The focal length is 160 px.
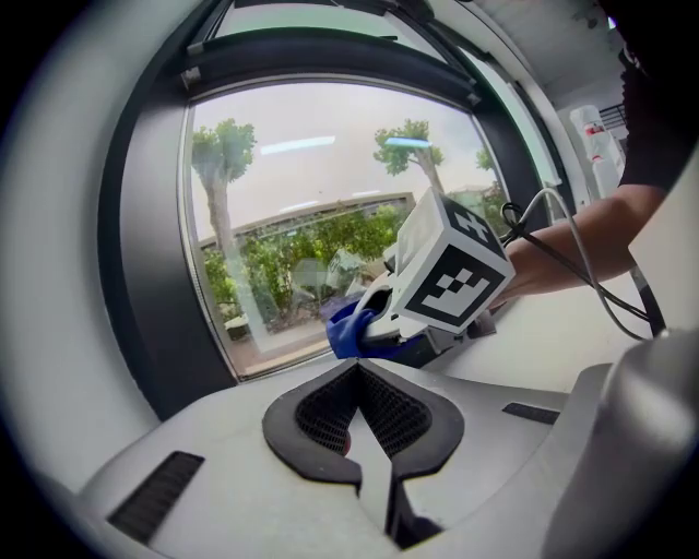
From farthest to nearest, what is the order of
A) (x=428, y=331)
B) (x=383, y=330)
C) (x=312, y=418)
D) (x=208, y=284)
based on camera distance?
1. (x=208, y=284)
2. (x=383, y=330)
3. (x=428, y=331)
4. (x=312, y=418)

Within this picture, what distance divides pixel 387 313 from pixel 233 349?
0.819ft

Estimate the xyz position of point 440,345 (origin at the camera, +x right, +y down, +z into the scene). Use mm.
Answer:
(79, 64, 133)

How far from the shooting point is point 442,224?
0.241ft

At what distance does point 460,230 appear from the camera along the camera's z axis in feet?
0.24

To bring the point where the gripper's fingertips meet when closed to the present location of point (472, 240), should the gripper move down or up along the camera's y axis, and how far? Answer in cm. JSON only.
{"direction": "up", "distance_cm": 7.1}

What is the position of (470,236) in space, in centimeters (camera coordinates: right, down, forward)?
(6.1, -2.1, 7.4)

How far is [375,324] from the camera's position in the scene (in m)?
0.18

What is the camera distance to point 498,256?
0.244 ft

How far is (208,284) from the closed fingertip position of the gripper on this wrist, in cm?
26.2

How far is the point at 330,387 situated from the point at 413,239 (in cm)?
10.5

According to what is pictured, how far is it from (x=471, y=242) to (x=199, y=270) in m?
0.33

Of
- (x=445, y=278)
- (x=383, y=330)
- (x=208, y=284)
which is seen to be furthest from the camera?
(x=208, y=284)

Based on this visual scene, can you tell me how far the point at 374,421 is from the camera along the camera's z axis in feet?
0.28

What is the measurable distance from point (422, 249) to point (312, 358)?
25.1cm

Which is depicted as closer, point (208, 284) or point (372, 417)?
point (372, 417)

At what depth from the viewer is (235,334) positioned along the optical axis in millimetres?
238

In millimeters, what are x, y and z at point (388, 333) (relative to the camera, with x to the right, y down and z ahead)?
(34, 57, 155)

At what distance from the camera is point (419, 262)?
3.35 inches

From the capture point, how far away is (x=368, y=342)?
17.8 cm

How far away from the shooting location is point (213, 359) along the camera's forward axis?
17.2 centimetres

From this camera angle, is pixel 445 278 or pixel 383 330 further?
pixel 383 330

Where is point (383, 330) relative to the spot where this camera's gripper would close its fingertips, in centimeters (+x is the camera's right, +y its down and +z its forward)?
(2.3, 0.2, 5.2)

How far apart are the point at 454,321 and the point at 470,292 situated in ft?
0.09

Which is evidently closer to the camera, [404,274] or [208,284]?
[404,274]

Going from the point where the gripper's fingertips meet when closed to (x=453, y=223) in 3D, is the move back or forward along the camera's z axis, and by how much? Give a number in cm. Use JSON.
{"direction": "back", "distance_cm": 3.3}
